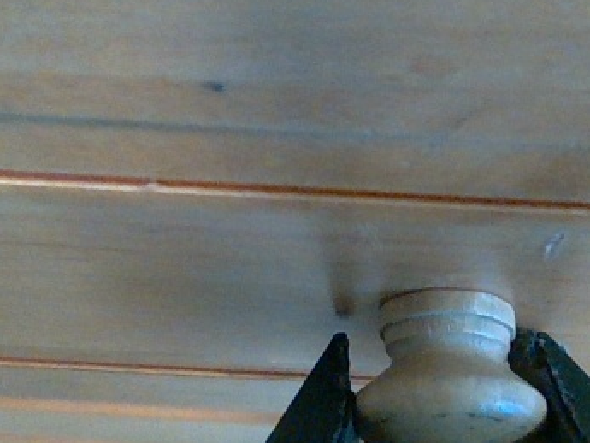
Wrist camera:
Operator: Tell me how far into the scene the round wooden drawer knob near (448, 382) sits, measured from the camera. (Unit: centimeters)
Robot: About 7.8 cm
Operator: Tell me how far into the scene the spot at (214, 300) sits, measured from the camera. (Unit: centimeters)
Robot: About 9.0 cm
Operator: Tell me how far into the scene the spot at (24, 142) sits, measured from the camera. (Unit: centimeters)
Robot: About 6.4 cm
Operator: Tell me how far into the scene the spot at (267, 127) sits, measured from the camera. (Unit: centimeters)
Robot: About 5.9 cm
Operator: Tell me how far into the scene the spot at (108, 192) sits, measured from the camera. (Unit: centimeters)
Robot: About 6.7 cm
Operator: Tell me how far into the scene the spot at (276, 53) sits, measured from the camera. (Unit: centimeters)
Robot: About 5.3 cm
